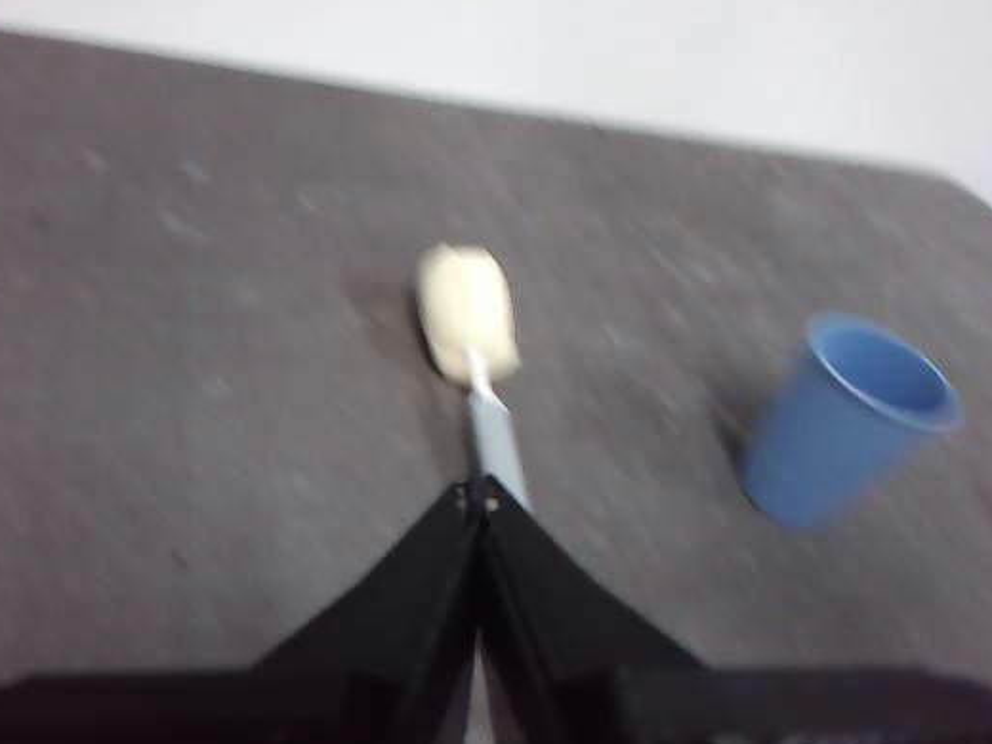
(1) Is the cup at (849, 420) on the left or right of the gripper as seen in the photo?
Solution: right
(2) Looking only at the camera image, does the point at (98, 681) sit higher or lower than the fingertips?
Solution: Lower.
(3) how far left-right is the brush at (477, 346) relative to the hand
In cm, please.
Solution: 0.1 right
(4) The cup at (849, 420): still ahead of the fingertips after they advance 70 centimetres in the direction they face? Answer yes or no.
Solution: No.
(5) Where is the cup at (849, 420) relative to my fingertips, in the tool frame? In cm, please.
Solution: 19.4 right; 13.1 down; 29.2 forward
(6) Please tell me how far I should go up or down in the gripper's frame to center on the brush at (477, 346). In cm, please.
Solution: 11.1 down
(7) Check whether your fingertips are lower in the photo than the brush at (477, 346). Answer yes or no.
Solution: Yes.
